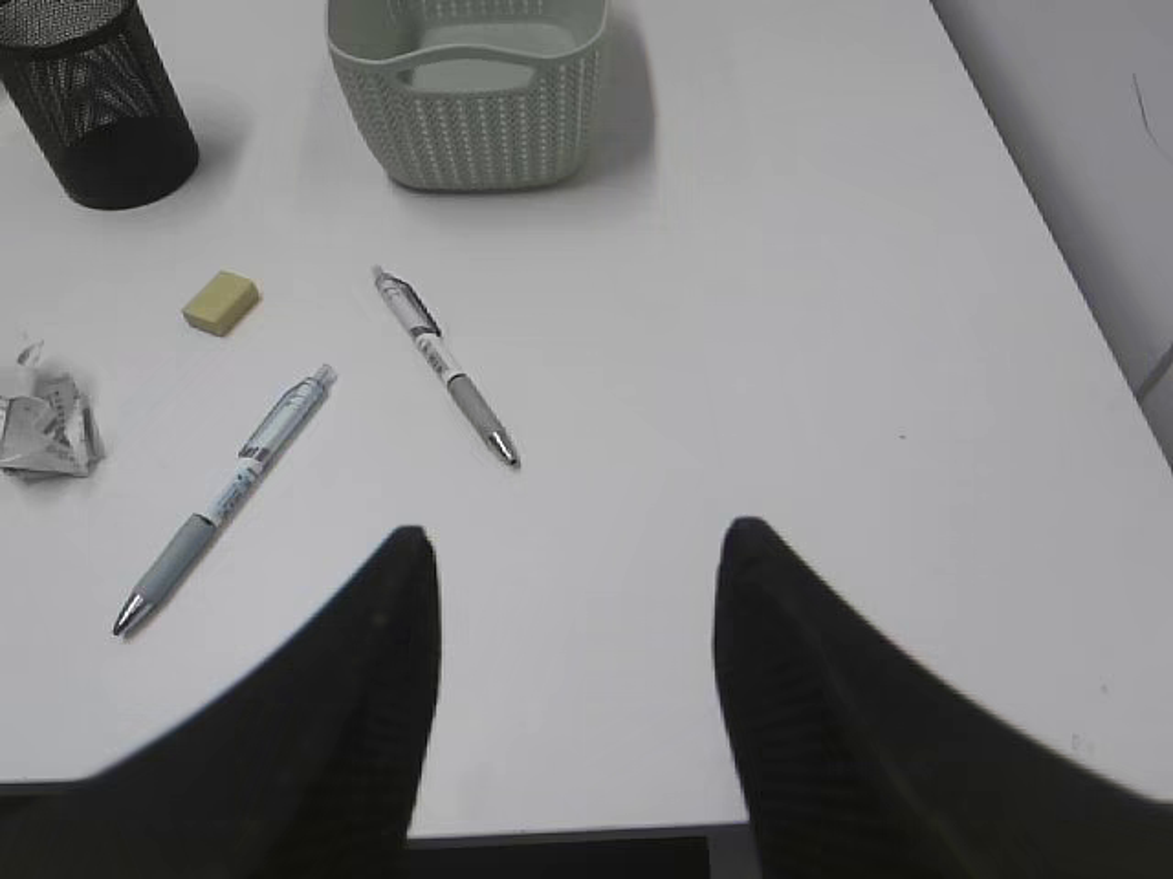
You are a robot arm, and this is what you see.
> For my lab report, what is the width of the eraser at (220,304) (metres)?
0.034 metres
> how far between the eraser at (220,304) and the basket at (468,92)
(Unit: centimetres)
16.3 centimetres
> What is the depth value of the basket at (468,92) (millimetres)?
451 millimetres
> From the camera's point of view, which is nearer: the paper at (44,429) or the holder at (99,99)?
The paper
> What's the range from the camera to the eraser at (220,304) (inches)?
17.7 inches
